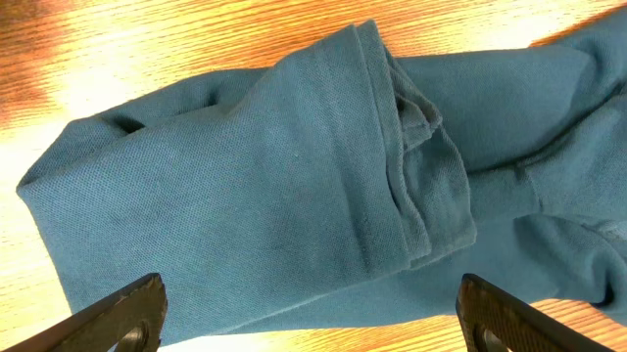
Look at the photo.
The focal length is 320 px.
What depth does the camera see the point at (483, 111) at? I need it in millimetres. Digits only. 203
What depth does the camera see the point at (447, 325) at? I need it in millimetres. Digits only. 253
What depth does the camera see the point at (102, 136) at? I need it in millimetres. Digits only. 168
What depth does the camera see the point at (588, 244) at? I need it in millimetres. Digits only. 225
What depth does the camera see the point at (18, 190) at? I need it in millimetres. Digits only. 158
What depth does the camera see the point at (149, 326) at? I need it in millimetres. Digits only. 86
